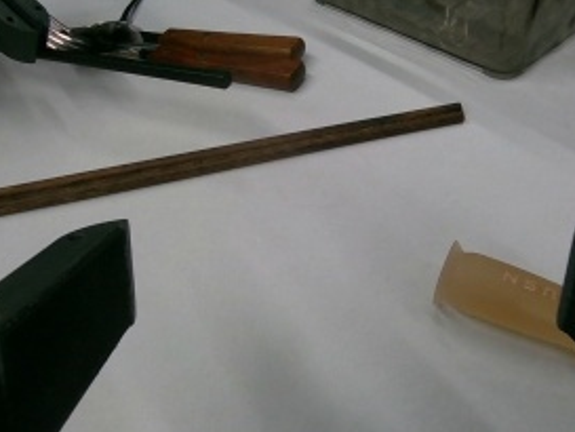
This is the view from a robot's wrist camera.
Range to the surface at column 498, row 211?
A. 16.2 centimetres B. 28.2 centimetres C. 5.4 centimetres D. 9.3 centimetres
A. 16.2 centimetres
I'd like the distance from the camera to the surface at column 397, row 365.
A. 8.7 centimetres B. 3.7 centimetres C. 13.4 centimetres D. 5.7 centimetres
C. 13.4 centimetres
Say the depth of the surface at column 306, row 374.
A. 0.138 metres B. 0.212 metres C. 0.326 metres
A. 0.138 metres
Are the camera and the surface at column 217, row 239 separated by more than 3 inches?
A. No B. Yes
B. Yes
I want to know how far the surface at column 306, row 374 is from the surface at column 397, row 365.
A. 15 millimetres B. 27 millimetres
B. 27 millimetres
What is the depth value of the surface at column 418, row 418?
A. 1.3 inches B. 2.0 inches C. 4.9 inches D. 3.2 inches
C. 4.9 inches
